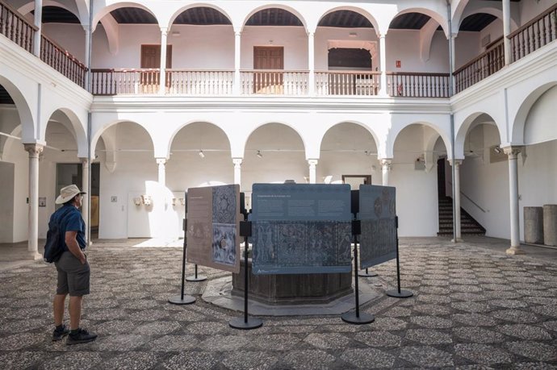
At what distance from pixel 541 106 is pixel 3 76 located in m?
13.3

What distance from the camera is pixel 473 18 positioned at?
596 inches

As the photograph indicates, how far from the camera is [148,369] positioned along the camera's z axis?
11.0 feet

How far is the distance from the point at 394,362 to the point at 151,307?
344cm

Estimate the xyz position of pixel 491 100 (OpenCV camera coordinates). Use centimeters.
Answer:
(650, -259, 1152)

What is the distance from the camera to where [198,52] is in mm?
15750

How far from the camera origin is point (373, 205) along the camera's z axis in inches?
206

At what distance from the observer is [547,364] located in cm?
340

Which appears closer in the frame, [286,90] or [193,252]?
[193,252]

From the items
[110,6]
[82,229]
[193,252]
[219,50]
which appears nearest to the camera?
[82,229]

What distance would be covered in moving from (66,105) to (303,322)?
1045cm

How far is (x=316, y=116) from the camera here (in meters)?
13.5

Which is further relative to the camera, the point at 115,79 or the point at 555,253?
the point at 115,79

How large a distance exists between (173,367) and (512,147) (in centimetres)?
1084

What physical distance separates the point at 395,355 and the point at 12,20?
11556 millimetres

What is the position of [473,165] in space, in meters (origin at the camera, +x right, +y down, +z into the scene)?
(8.77, -0.87, 16.95)

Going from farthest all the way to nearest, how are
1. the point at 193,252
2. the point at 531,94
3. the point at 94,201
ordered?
the point at 94,201
the point at 531,94
the point at 193,252

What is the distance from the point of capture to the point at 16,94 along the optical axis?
9367 millimetres

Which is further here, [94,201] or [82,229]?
[94,201]

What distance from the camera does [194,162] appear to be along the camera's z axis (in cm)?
1580

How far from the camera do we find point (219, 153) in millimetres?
15797

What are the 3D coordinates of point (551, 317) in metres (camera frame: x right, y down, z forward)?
(3.49, 1.69, 4.82)

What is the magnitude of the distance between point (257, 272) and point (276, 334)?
742 mm
